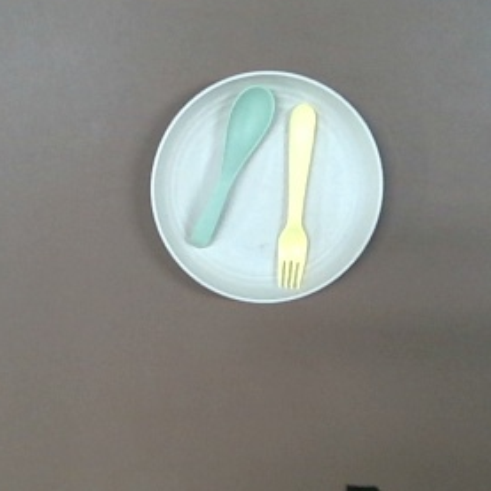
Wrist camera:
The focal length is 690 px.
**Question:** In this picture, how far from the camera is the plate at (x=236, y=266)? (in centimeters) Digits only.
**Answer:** 62.0

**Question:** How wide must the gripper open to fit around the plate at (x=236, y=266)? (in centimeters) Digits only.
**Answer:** 20.0

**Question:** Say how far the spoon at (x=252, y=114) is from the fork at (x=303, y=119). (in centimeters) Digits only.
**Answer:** 4.5

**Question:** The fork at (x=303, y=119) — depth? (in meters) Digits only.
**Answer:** 0.591

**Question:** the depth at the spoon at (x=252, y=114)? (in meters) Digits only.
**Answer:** 0.586

